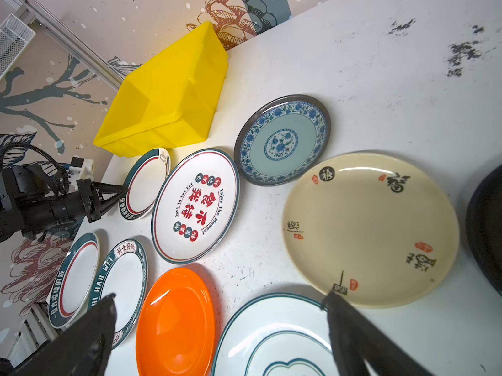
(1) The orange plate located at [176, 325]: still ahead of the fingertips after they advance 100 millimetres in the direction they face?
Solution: yes
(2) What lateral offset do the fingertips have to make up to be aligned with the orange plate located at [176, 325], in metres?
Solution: 0.065 metres left
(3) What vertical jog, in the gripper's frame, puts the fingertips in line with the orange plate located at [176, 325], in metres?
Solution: 0.224 metres down
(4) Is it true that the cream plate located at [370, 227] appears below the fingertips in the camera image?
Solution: no
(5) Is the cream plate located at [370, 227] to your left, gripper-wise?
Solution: no
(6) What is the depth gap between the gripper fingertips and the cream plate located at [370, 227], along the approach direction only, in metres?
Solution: approximately 0.115 metres
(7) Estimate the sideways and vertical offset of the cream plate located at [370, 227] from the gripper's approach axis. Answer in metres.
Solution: 0.158 metres right, then 0.050 metres down
